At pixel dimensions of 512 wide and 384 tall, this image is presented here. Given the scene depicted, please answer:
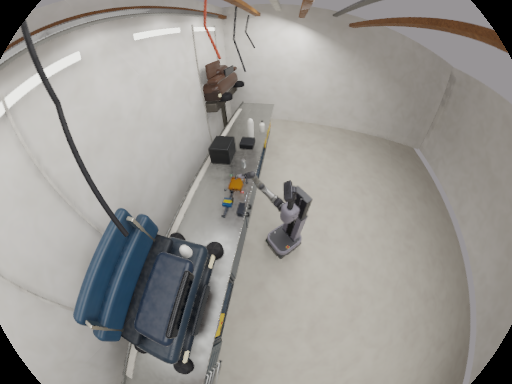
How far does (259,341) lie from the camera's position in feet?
5.492

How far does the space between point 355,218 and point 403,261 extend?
131.4 centimetres

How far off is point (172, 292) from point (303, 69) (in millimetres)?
5283

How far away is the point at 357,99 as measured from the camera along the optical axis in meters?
4.030

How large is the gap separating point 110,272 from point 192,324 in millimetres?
781

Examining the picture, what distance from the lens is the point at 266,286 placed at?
2.186 m

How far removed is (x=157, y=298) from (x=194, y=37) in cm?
393.1

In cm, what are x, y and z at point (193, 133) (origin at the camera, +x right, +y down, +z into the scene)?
(-127.3, -119.1, 324.8)

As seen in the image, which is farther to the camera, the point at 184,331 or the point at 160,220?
the point at 160,220

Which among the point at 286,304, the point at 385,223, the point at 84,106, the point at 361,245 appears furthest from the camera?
the point at 385,223

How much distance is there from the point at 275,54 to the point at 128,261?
5.167 metres

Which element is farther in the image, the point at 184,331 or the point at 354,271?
the point at 354,271

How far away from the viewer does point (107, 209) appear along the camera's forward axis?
1.872 feet

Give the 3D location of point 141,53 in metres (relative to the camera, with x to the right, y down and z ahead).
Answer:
(-1.454, -1.759, 1.357)

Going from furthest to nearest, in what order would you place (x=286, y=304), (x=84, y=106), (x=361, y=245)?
1. (x=361, y=245)
2. (x=286, y=304)
3. (x=84, y=106)

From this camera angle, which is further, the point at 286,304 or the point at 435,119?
the point at 435,119

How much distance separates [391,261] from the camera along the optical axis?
7.263ft

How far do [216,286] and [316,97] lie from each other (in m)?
5.145

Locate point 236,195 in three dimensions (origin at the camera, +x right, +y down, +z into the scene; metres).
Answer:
(-0.236, 0.042, 2.090)

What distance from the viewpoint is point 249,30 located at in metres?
3.148

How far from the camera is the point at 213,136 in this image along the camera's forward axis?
426.8 cm

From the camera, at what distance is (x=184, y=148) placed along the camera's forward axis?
9.919 ft

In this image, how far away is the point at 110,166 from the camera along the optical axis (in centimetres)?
145.2
